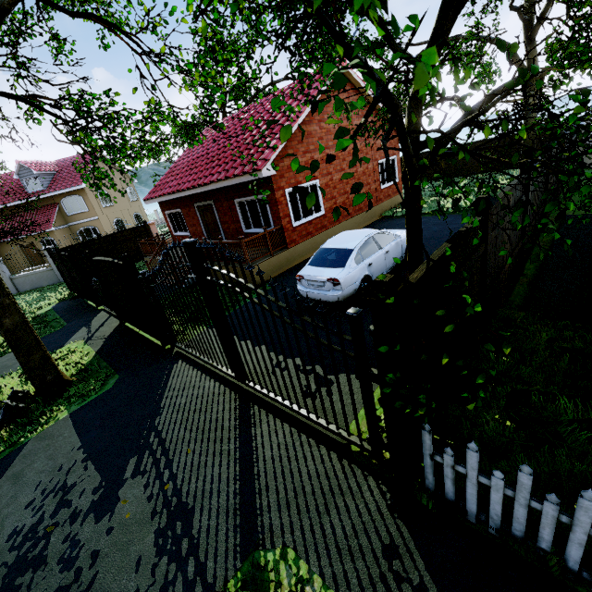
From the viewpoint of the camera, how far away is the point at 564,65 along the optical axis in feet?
11.5

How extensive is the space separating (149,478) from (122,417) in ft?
6.27

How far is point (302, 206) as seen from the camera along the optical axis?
11.8 m

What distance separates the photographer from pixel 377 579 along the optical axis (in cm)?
281

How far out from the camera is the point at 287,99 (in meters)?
12.4

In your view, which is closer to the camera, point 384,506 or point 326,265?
point 384,506

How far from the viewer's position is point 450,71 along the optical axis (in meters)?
12.2

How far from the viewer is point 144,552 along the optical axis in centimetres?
352

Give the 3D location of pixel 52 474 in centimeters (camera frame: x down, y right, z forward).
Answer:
(301, -410, 498)

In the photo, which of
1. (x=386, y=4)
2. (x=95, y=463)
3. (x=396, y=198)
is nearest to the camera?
(x=386, y=4)

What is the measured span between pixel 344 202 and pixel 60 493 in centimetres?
1306

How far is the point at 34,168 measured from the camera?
27.0 meters

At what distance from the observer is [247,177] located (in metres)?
10.3

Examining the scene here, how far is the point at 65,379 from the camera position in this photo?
7.36 m

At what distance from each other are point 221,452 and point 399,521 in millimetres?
2622

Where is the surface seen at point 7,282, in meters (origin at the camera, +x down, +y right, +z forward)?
(-0.94, -20.12, 20.67)

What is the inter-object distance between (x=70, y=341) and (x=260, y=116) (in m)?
11.6

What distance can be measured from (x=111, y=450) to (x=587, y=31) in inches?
396

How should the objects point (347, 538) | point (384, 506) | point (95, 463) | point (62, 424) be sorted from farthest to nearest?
point (62, 424) > point (95, 463) > point (384, 506) > point (347, 538)

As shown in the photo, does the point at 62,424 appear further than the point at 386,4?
Yes

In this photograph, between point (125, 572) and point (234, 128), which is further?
point (234, 128)

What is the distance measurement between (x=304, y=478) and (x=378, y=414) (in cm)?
142

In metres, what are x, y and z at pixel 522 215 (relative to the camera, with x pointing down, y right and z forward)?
(-1.79, 5.06, 6.62)
